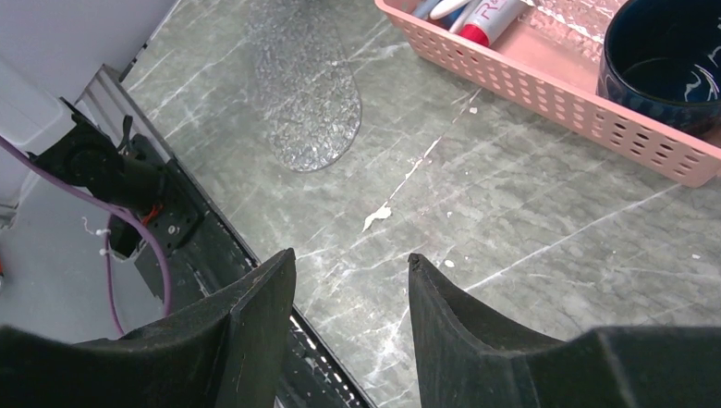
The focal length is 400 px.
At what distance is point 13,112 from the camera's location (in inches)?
14.36

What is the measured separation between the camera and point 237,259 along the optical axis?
17.63 inches

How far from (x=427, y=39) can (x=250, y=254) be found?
0.28 m

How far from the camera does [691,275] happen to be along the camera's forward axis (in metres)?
0.27

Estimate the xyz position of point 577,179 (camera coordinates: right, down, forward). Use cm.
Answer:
(17.3, -1.9, 31.7)

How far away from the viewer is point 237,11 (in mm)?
561

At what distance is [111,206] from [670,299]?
0.56 meters

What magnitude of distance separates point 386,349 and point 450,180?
0.524 feet

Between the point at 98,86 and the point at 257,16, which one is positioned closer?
the point at 257,16

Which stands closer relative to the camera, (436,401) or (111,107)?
(436,401)

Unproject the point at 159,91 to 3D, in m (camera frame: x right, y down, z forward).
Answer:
(-0.297, -0.166, 0.594)

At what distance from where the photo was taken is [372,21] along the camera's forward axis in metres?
0.45

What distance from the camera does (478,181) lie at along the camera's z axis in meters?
0.35

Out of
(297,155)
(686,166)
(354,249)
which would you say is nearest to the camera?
(686,166)

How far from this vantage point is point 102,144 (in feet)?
1.40

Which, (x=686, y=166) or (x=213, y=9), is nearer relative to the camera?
(x=686, y=166)

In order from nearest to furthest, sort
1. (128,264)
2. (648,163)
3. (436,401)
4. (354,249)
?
(436,401), (648,163), (354,249), (128,264)

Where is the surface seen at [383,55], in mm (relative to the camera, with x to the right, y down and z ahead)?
(24, -160, 432)

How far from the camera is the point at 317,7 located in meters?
0.49

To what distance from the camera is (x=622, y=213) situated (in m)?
0.30

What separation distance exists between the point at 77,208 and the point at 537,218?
637mm

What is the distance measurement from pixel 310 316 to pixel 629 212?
28.8 centimetres

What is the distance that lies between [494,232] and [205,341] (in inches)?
11.84
